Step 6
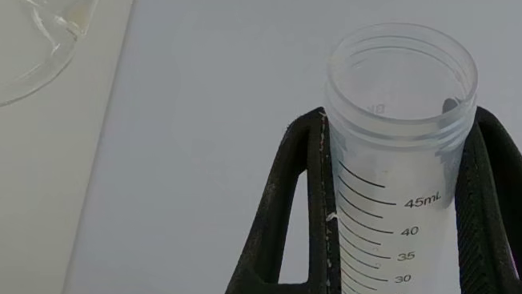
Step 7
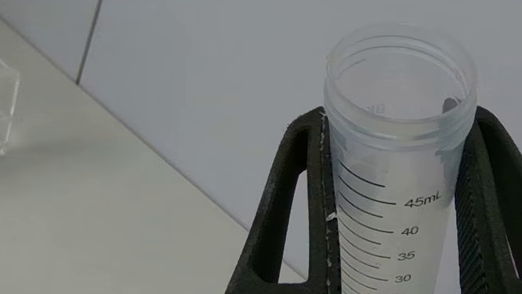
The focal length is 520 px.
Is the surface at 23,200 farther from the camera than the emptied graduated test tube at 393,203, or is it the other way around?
surface at 23,200
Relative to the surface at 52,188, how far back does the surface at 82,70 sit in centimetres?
8.9
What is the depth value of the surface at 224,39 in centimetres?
39.1
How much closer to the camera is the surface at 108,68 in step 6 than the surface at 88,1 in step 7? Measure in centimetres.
9.4
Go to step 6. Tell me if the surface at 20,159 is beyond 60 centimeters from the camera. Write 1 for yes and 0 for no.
0
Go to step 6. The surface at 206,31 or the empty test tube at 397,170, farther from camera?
surface at 206,31
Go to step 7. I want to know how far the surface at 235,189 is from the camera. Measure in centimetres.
43.8
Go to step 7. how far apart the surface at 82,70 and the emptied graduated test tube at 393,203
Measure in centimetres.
40.1
